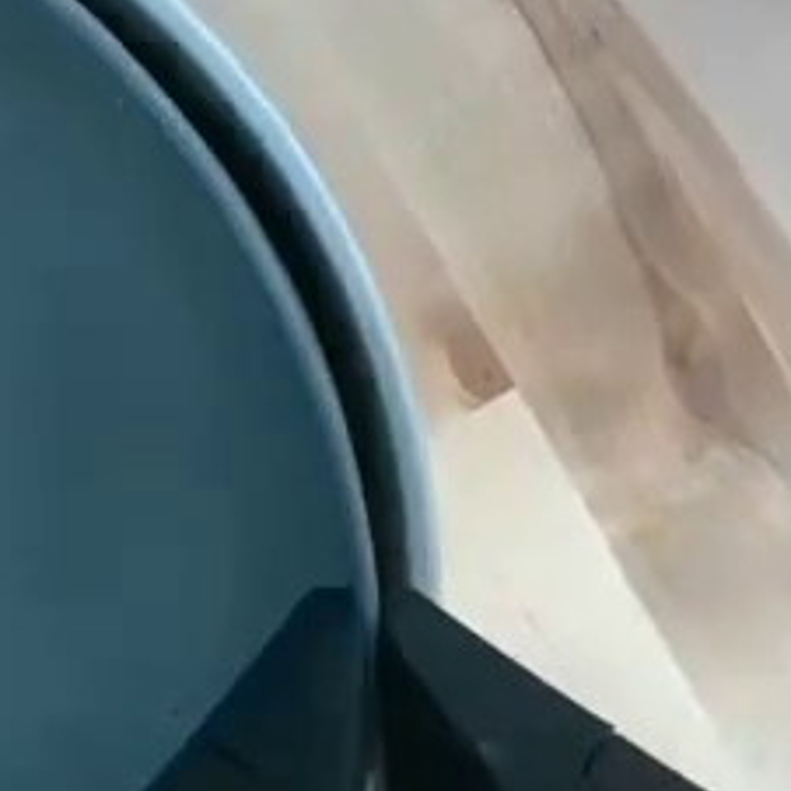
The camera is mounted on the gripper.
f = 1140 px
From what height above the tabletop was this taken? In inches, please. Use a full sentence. The camera is 9 inches above the tabletop.
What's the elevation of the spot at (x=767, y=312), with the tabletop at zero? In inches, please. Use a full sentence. Relative to the tabletop, the height of the spot at (x=767, y=312) is 0 inches.
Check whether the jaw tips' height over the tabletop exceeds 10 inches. No.
